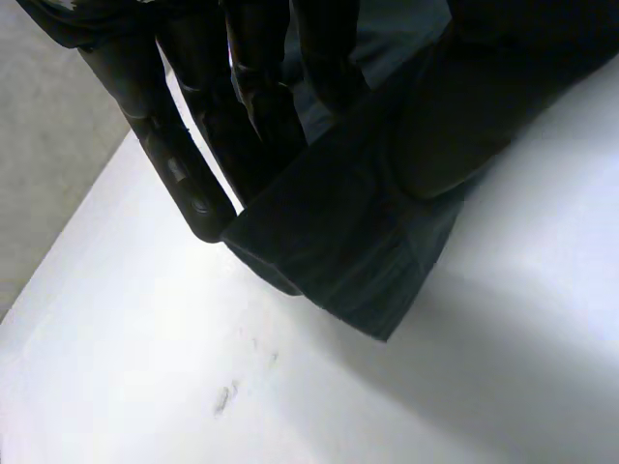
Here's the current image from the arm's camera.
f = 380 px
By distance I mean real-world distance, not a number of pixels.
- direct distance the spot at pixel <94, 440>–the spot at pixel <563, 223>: 40.4 centimeters
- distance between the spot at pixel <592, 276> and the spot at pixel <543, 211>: 4.3 centimeters
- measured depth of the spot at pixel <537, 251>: 19.8 centimeters
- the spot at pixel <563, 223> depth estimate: 19.7 centimeters
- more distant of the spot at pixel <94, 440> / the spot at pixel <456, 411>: the spot at pixel <94, 440>
